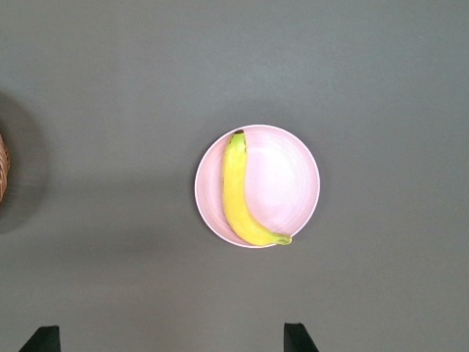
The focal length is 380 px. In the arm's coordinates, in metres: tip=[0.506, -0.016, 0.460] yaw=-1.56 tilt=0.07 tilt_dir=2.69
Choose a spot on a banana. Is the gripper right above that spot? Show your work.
Banana: pixel (241, 221)
Where the gripper would land: (196, 181)
Gap right in the image ≈ 0.070 m
Gap up in the image ≈ -0.063 m
Image right, in the arm's axes = (cos(yaw), sin(yaw)) = (cos(-1.56), sin(-1.56)) = (0.011, -1.000)
Image up, in the arm's axes = (-sin(yaw), cos(yaw)) = (1.000, 0.011)
Move = gap right * image right + gap up * image up = 0.070 * (0.011, -1.000) + (-0.063) * (1.000, 0.011) = (-0.062, -0.071) m
New position = tip + move = (0.506, -0.016) + (-0.062, -0.071) = (0.444, -0.087) m
Length of the move = sqrt((-0.062)^2 + (-0.071)^2) = 0.094 m
Lined up (within 0.02 m)? 0.094 >= 0.02, so no
